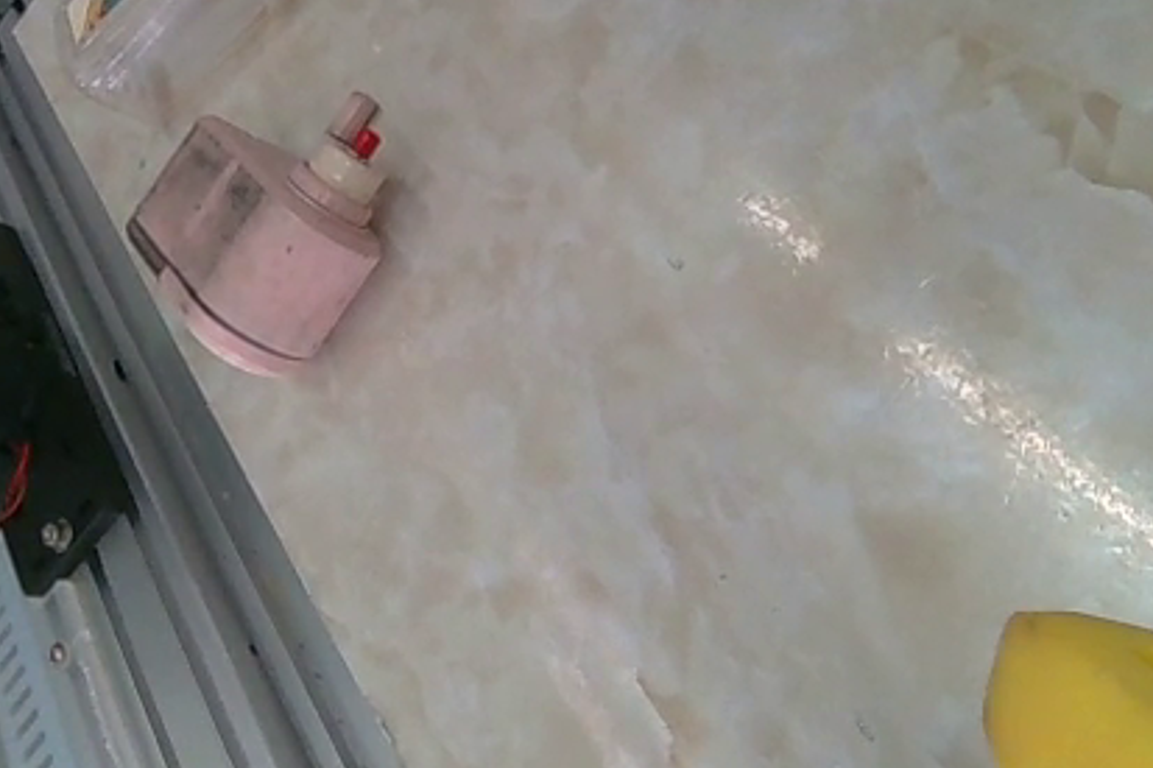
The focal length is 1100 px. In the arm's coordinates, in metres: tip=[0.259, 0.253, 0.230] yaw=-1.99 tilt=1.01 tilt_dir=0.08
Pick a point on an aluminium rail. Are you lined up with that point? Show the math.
Aluminium rail: at (154, 635)
Spot straight below the gripper: (1013, 689)
Offset right in the picture ~ -0.312 m
Offset up in the picture ~ 0.024 m
Picture right, in the arm's axes = (cos(yaw), sin(yaw)) = (cos(-1.99), sin(-1.99)) = (-0.407, -0.913)
Picture up, in the arm's axes = (-sin(yaw), cos(yaw)) = (0.913, -0.407)
Move = offset right * picture right + offset up * picture up = -0.312 * (-0.407, -0.913) + 0.024 * (0.913, -0.407) = (0.149, 0.275) m
Goal = tip + move = (0.259, 0.253) + (0.149, 0.275) = (0.408, 0.528) m
Distance to move = sqrt(0.149**2 + 0.275**2) = 0.313 m
Lined up (within 0.02 m)? 0.313 >= 0.02, so no
